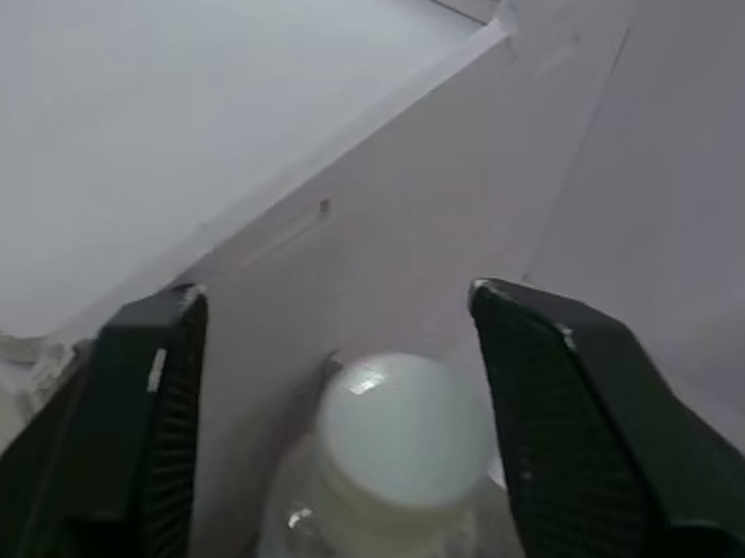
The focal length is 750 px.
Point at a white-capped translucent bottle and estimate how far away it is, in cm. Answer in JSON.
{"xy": [361, 518], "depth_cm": 10.8}
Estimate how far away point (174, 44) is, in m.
0.156
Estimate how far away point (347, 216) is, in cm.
13.2
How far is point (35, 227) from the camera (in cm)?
11.4
